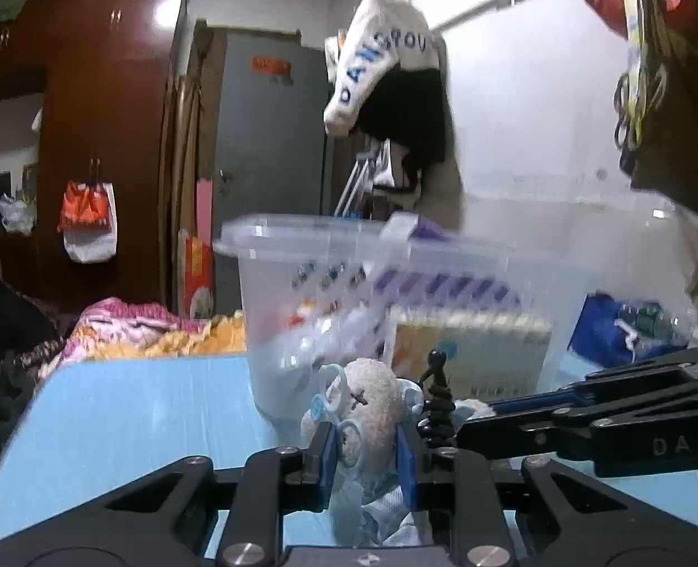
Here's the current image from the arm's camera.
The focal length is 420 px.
<question>what's the real distance the grey door at [271, 127] to the blue table at [132, 421]
Options: 12.7 m | 1.2 m | 5.9 m | 2.7 m</question>
<answer>2.7 m</answer>
<question>the depth at the brown wardrobe at [104, 110]?
Options: 3.4 m | 2.0 m</question>
<answer>2.0 m</answer>
<question>From the camera's viewpoint, is the spot at [414, 123] closer in than the blue table at [132, 421]?
Options: No | Yes</question>
<answer>No</answer>
